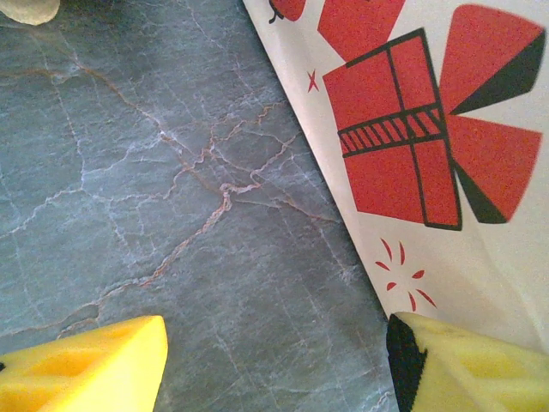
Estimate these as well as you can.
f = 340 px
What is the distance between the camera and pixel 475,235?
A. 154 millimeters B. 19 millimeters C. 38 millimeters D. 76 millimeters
D

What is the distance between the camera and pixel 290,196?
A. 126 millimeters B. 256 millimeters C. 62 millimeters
A

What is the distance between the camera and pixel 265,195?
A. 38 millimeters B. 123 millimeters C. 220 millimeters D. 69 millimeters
B

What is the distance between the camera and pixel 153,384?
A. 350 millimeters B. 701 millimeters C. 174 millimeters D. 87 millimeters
D

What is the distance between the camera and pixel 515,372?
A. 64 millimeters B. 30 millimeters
A

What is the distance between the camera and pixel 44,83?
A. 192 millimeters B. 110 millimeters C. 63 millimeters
B

